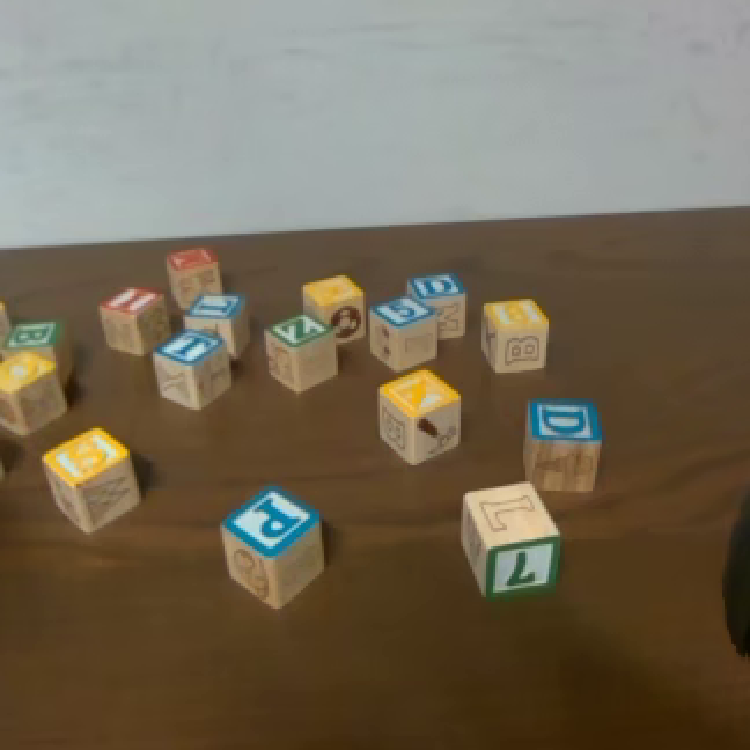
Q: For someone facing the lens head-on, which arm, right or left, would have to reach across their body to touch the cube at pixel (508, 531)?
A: Right
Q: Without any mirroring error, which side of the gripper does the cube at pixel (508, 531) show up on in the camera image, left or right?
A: Right
